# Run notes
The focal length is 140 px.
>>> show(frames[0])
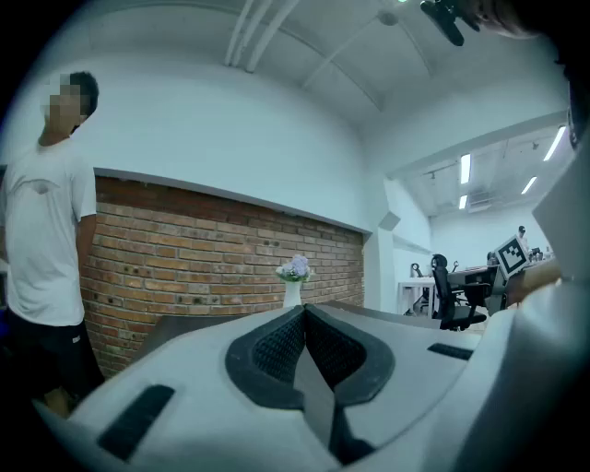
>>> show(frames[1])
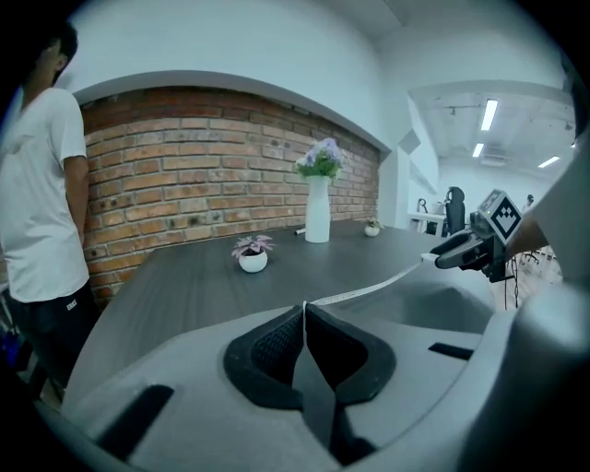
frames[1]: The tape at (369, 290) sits 8.8 inches from the camera.
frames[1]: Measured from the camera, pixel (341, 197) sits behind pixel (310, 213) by 18.3 inches.
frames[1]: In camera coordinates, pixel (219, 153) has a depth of 19.2 inches.
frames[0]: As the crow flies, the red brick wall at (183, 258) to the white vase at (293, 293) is 23.2 inches.
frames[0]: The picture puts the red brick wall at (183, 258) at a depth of 23.5 inches.
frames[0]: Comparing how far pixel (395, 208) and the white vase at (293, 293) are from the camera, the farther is pixel (395, 208).
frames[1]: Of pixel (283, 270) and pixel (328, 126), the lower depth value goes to pixel (283, 270).
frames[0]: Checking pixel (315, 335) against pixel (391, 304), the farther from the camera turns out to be pixel (391, 304).
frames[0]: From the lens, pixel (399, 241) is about 76.9 inches away.
